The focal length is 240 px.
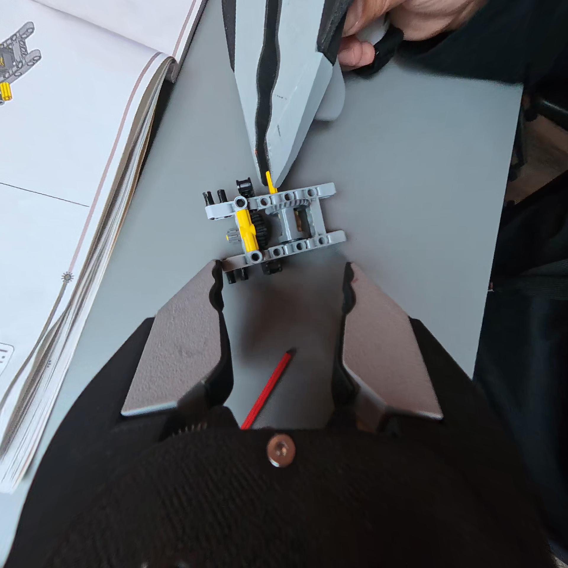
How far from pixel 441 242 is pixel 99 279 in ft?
0.782

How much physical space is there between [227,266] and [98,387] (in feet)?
0.288

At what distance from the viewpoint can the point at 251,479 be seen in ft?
0.150

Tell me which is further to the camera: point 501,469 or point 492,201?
point 492,201

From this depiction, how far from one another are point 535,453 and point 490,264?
14.8 cm

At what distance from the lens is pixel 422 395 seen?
6.4 centimetres

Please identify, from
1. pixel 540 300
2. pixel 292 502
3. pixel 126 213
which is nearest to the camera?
pixel 292 502

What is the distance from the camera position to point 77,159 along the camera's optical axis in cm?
13.8

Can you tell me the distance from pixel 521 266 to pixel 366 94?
0.644ft

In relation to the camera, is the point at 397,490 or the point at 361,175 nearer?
the point at 397,490

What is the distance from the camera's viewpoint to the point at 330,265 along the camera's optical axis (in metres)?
0.168

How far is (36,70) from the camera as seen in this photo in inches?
5.56

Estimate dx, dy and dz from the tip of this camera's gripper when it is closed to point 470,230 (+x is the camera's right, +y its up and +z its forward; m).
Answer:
(0.151, 0.028, 0.041)

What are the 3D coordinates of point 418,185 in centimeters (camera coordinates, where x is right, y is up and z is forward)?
(10.8, 7.9, 19.1)

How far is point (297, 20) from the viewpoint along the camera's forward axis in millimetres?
109

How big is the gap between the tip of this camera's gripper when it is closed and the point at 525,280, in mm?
196

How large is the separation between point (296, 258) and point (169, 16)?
196 millimetres

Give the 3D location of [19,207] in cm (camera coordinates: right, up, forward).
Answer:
(-14.8, 4.3, 13.3)

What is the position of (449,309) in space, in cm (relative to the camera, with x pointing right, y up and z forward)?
(12.4, -1.9, 17.8)

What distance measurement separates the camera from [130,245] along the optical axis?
0.147 m

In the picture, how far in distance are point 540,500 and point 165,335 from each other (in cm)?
31.4

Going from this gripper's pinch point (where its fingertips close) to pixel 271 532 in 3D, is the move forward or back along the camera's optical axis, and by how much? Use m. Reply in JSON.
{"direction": "back", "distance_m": 0.112}

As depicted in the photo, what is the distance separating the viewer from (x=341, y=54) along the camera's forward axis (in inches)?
6.11

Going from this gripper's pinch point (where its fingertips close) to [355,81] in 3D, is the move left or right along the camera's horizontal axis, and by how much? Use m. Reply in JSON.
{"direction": "right", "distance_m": 0.059}

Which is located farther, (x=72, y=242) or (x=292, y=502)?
(x=72, y=242)

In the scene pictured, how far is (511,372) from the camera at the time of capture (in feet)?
0.633

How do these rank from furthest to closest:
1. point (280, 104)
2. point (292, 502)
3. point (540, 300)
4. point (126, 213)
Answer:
point (540, 300) > point (126, 213) > point (280, 104) > point (292, 502)
